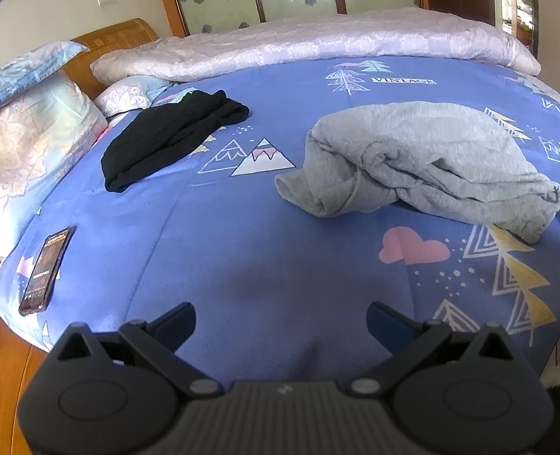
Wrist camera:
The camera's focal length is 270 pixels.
* **depth reading for point (69, 357):** 6.4 cm
* **point (495, 101) camera depth:** 44.2 cm
* **camera-to-point (301, 377) distance:** 16.7 cm
* **measured depth of point (410, 110):** 29.1 cm
* **camera depth of point (172, 373):** 6.2 cm
